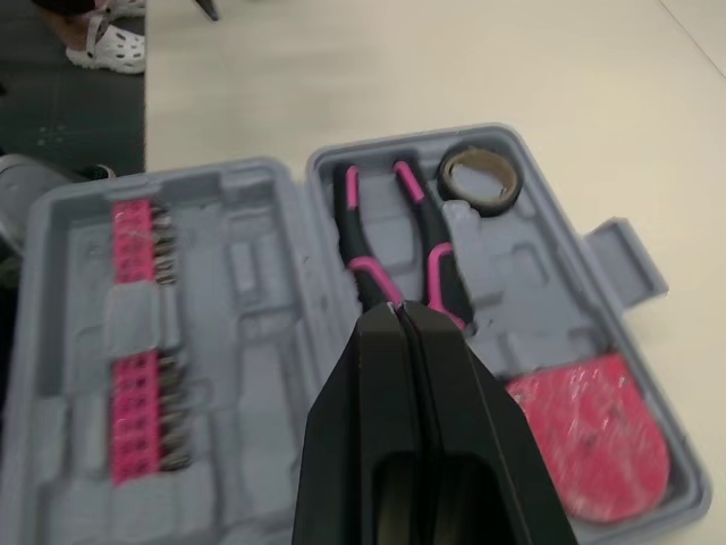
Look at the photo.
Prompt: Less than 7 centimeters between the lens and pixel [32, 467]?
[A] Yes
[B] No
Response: B

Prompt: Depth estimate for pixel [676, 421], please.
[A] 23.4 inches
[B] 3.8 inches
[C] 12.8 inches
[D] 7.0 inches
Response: D

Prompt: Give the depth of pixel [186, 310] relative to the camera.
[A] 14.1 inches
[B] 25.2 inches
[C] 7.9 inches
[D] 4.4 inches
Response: C

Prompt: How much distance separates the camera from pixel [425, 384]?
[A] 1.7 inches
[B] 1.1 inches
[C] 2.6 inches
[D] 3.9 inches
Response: C

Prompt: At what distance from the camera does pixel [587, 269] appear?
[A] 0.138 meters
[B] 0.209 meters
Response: B

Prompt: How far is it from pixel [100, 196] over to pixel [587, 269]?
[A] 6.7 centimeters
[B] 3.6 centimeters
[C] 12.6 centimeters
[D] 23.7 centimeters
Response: D

